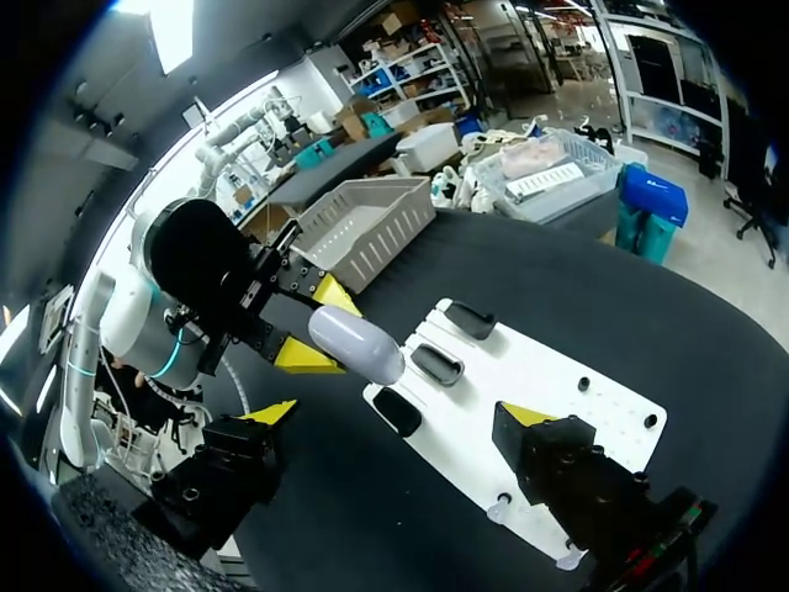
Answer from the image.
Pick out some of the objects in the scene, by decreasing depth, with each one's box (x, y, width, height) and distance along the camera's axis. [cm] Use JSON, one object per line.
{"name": "cardboard box", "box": [335, 95, 43, 46], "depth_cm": 271.3}
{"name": "cardboard box", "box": [234, 185, 19, 21], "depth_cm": 266.7}
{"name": "white plastic box", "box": [381, 100, 38, 28], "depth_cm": 223.6}
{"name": "cardboard box", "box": [396, 107, 58, 29], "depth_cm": 222.6}
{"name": "white plastic box", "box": [397, 122, 62, 51], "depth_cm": 142.8}
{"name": "gray plastic basket", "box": [292, 178, 143, 116], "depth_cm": 59.1}
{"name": "clear plastic bin", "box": [472, 130, 149, 93], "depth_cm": 45.2}
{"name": "white perforated board", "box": [391, 300, 276, 260], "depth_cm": 22.2}

